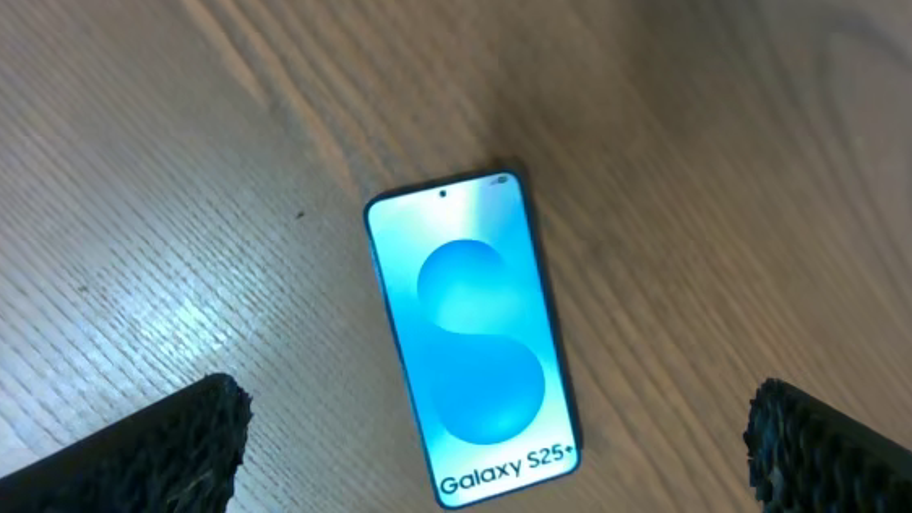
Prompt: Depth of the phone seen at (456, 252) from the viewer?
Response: 0.248 m.

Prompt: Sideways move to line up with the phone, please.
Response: Left by 0.021 m.

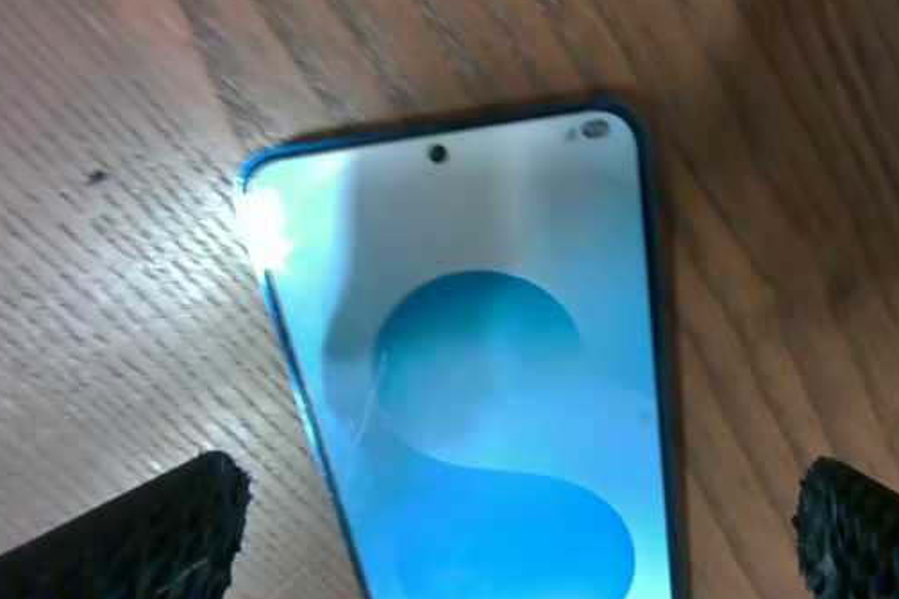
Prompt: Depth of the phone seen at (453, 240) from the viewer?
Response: 0.111 m.

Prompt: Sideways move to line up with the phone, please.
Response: Left by 0.013 m.

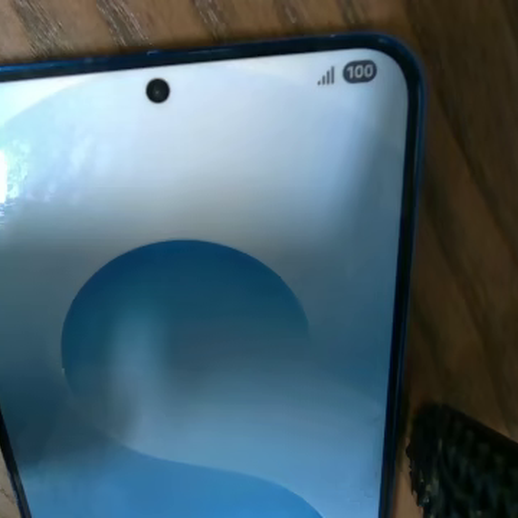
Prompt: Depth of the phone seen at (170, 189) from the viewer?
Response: 0.075 m.

